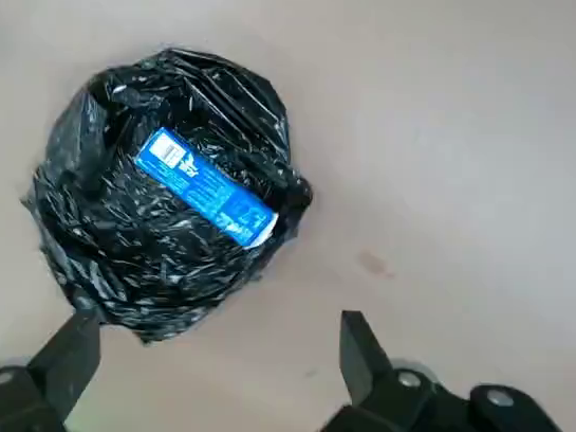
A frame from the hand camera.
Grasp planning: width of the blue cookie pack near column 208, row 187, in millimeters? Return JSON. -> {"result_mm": 56}
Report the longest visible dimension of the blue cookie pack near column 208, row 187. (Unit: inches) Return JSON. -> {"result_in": 7.4}
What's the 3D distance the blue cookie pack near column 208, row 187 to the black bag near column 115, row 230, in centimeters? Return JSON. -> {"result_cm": 16.4}
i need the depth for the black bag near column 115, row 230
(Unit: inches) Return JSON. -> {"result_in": 22.2}
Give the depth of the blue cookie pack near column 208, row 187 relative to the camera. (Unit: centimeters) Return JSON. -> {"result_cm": 48.9}
